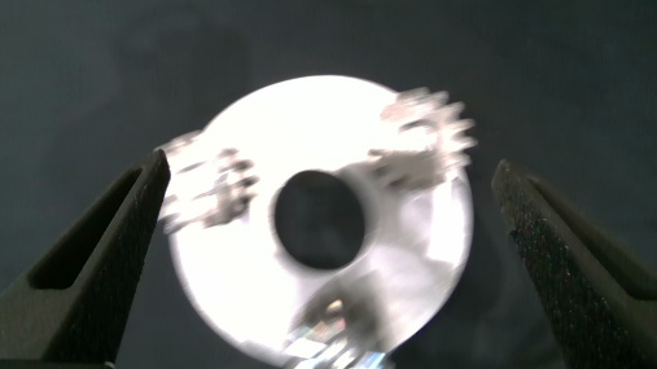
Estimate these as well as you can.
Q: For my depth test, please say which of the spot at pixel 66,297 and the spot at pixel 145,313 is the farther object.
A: spot at pixel 145,313
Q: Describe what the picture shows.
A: A blurry, bright silvery-white disc with a round dark centre and three shiny toothed pieces around it sits on a dark surface between two gripper fingers.
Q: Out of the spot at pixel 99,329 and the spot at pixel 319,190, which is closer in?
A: spot at pixel 99,329
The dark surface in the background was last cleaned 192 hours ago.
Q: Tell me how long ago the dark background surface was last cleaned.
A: 192 hours ago
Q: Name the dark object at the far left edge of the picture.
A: a gripper finger
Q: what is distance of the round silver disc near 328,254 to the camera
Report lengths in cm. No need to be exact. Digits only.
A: 20
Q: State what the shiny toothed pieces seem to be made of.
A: metal
